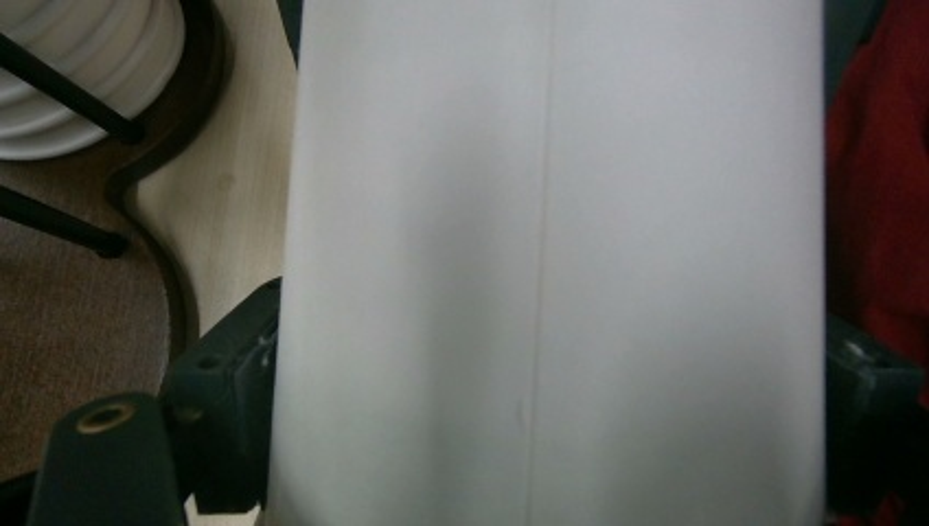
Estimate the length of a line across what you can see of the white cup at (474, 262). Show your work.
True size ≈ 6.1 cm
Endpoints: (285, 262), (822, 262)
Apparent size = 822 - 285 = 537 px
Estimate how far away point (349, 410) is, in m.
0.052
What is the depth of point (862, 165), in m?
0.196
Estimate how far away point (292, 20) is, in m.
0.077
